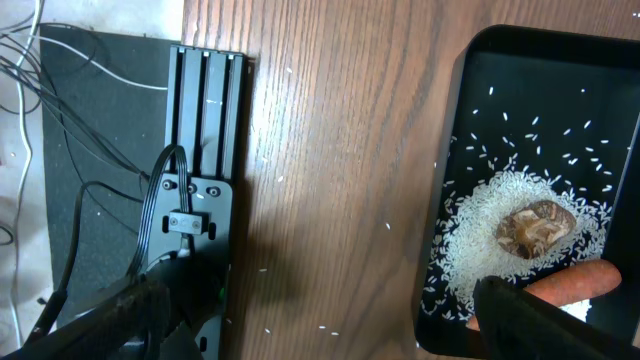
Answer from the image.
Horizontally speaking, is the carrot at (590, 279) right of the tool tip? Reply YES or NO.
YES
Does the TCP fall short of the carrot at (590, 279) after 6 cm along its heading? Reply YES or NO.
YES
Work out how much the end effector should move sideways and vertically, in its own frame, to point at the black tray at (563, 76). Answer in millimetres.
204 mm right / 32 mm up
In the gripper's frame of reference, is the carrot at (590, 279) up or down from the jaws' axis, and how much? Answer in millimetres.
126 mm down
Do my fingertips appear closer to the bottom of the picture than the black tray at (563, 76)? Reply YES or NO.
YES
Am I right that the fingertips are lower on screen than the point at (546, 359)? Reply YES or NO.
NO
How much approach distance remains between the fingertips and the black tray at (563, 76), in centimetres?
Approx. 21.3 cm
